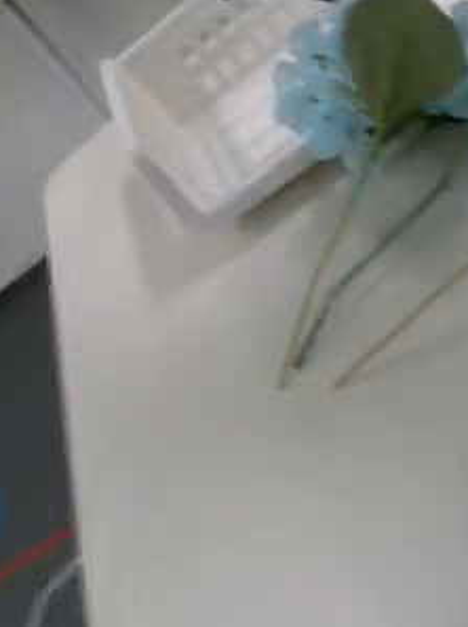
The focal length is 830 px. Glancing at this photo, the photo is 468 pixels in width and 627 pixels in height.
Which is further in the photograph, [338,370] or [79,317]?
[79,317]

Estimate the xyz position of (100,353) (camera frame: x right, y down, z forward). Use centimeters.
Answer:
(-12.0, 3.6, 73.2)

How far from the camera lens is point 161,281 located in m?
0.752

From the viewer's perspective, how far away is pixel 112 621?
0.521 meters

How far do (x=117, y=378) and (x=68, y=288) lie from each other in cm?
19.2

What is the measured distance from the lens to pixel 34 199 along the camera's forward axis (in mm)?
2727

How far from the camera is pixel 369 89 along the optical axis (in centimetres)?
57.0

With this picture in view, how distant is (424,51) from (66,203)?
56.5 cm

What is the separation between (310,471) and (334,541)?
0.173ft

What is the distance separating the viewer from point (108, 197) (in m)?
0.940

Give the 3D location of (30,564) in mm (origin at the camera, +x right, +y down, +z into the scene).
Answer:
(-463, 571, 1846)

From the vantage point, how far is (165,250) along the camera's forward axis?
78.4 cm

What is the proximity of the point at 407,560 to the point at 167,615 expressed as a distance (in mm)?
156

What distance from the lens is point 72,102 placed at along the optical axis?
2.586 meters

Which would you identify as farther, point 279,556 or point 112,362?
point 112,362

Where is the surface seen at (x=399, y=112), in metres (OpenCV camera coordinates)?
(0.112, -0.137, 0.577)

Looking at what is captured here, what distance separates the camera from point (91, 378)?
0.714m

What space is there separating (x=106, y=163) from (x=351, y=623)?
27.67 inches

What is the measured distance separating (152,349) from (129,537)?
0.581 feet

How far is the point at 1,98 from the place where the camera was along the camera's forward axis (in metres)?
2.496

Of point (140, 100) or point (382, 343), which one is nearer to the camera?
point (382, 343)
